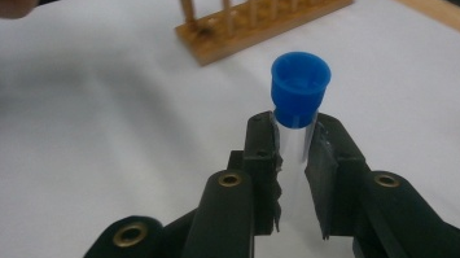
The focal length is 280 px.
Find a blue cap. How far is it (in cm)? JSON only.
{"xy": [301, 88], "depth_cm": 7.0}
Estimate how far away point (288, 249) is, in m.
0.195
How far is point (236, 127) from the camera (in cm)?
26.2
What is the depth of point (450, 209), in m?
0.212
